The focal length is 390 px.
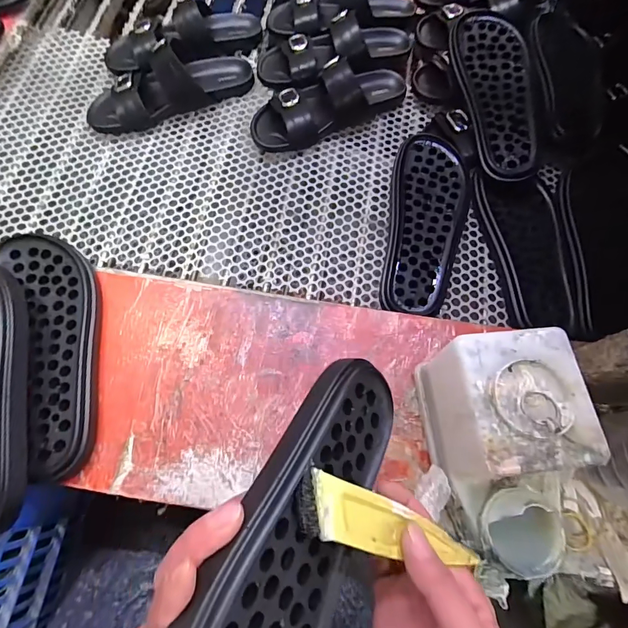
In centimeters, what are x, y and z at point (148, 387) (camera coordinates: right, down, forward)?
(-17.8, 7.9, 42.2)

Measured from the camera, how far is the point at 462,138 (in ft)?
1.899

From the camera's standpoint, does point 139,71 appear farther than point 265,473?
Yes

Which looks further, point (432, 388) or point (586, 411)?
point (432, 388)

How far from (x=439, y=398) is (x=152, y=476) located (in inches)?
11.52

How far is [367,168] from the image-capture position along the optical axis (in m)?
0.595

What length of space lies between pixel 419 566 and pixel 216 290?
342 millimetres

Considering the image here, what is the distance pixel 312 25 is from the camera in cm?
66.6

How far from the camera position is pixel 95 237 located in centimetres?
54.2

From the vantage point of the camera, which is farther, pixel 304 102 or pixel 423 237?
pixel 304 102

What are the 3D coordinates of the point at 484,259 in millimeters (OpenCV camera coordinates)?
(236, -76, 544)

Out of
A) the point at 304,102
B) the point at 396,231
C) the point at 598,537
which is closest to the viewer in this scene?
the point at 598,537

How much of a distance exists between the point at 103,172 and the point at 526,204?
2.006 ft

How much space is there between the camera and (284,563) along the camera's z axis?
0.226 metres

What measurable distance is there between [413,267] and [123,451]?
0.392 metres

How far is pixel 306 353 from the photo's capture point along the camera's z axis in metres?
0.441

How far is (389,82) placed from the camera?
0.618 m

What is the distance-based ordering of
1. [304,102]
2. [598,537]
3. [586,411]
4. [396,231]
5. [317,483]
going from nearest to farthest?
[317,483] → [586,411] → [598,537] → [396,231] → [304,102]

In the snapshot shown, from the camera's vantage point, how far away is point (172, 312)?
45.4cm

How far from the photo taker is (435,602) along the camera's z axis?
0.220 m

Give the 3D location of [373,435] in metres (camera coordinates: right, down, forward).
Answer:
(0.046, 0.093, 0.302)

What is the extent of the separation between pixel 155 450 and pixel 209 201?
1.115ft

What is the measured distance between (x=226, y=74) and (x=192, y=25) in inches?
3.25
